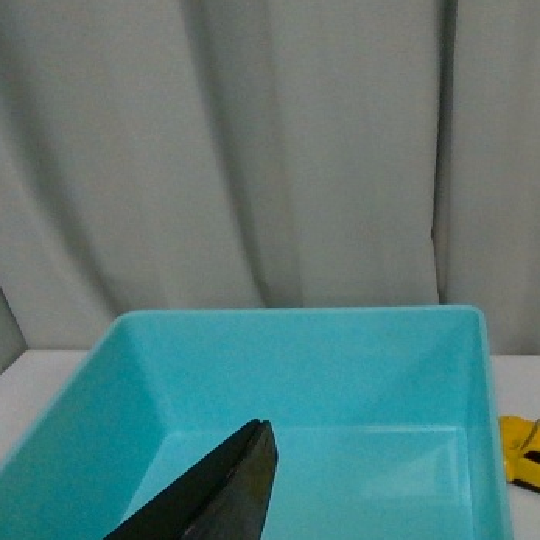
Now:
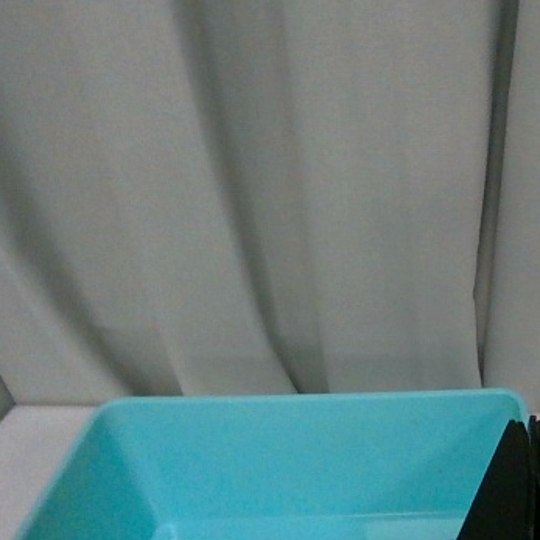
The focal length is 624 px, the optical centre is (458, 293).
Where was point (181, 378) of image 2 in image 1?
hidden
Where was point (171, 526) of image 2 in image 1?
[179, 435]
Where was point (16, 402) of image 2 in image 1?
[29, 346]
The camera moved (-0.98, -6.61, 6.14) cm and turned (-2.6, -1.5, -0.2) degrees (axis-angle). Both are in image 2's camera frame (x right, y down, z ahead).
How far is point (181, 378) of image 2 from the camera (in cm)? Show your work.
Match in image 1: hidden, so can't triangulate
Depth by eye ≈ 44.2 cm
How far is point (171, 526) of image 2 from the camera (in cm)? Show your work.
Match in image 1: (179, 435)
Lens distortion: small
Corrected for the turn = (179, 435) rotated by (2.6, 1.5, 0.2) degrees = (200, 403)
Shift in y = 403 - 526 = -123 px
Pixels from centre = 403 - 293 = 110 px
Depth = (focal length × move down - pixels from centre × move ahead) / shift = (624 × (-6.61) - 110 × 6.14) / (-123) = (-4124.64 - 675.4) / (-123) = -4800.04 / (-123) = 39.0 cm
